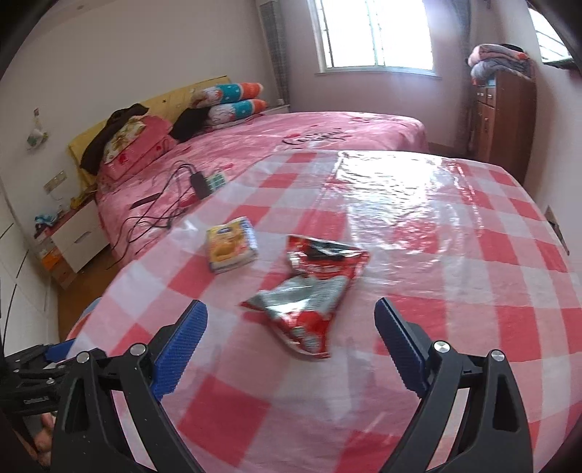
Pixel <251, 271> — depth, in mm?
around 222 mm
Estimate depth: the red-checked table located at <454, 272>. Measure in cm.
around 17.2 cm
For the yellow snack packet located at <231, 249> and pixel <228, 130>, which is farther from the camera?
pixel <228, 130>
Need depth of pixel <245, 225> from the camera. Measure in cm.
around 26.5 cm
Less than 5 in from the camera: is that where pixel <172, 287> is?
nope
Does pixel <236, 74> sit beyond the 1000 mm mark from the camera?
yep
